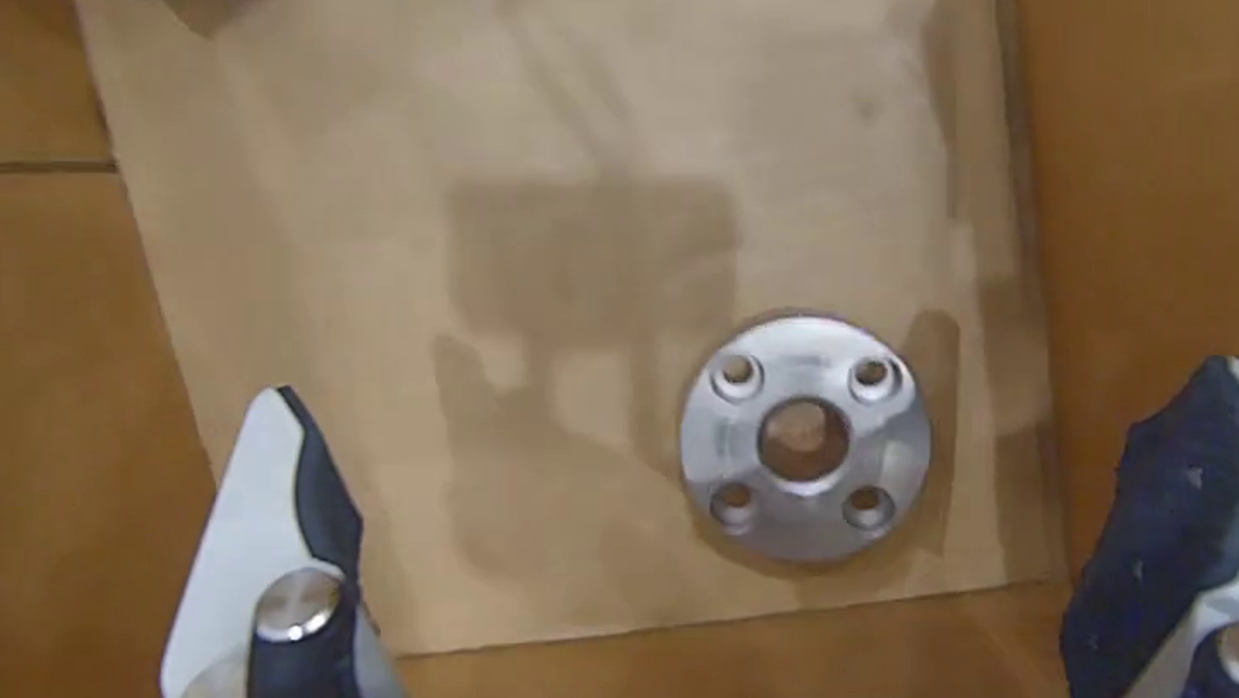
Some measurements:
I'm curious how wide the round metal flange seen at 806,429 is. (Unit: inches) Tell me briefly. The round metal flange seen at 806,429 has a width of 2.2in.
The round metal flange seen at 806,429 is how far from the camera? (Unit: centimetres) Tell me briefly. In this image, the depth of the round metal flange seen at 806,429 is roughly 19.7cm.
